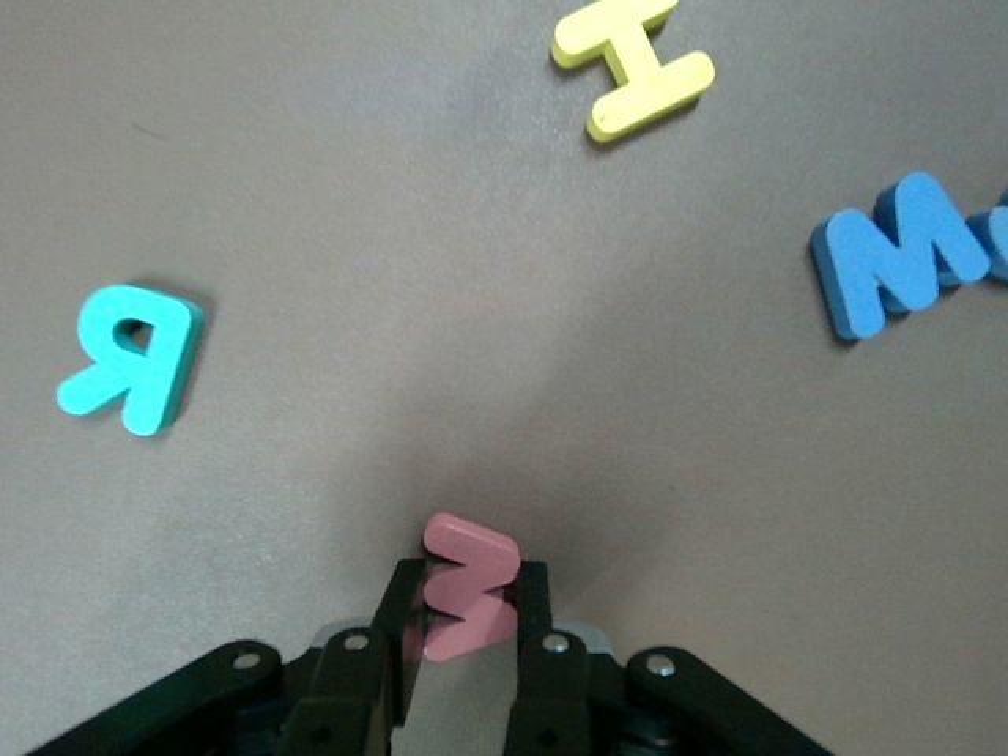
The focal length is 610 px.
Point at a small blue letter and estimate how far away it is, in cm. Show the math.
Pixel: (151, 374)
Endpoints: (117, 398), (151, 290)
Apparent span = sqrt((151 - 117)**2 + (398 - 290)**2) = 113 px
Actual span ~ 2.8 cm
Distance from the camera = focal length * actual span / apparent span = 610 * 2.8 / 113 = 15.1 cm
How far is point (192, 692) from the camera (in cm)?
10.0
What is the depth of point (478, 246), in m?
0.154
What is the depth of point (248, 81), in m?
0.149
